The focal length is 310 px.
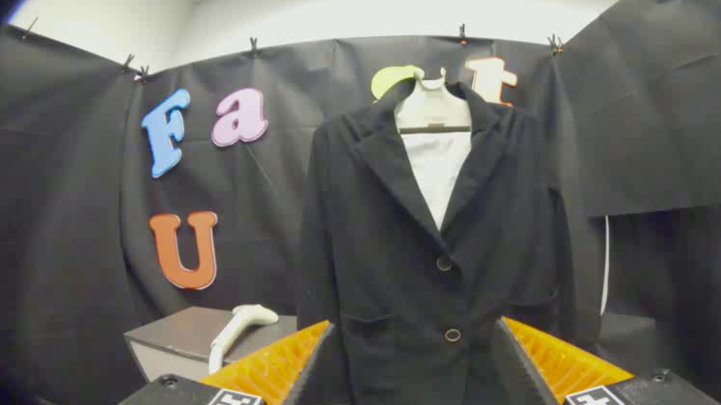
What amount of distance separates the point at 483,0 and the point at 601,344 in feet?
5.200

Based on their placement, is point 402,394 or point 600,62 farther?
point 600,62

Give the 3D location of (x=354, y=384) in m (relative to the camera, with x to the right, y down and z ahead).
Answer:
(-0.023, 0.309, 0.389)

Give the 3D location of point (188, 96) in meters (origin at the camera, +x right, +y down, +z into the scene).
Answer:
(-0.647, -0.428, 0.939)

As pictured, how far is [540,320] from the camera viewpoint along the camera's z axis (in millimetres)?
362

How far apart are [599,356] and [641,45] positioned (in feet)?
3.670

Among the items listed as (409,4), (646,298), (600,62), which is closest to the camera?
(646,298)

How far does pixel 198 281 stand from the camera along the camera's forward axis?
91.6 centimetres

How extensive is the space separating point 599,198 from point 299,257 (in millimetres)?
844

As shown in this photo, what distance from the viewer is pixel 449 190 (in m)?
0.438

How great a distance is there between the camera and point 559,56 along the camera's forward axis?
0.853m

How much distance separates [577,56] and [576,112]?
0.236 meters

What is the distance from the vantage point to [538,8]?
3.001 feet

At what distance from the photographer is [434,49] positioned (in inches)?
36.51

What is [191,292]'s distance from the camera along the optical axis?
3.012ft

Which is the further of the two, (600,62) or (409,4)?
(409,4)

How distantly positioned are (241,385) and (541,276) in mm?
425

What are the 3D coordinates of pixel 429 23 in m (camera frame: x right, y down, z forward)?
(0.217, -0.762, 0.946)

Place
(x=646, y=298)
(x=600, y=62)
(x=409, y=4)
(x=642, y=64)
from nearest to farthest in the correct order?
(x=642, y=64) → (x=646, y=298) → (x=600, y=62) → (x=409, y=4)

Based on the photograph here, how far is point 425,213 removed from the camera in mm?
405

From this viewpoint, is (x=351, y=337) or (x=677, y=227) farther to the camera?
(x=677, y=227)

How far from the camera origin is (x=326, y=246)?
17.57 inches

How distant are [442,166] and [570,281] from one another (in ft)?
0.974
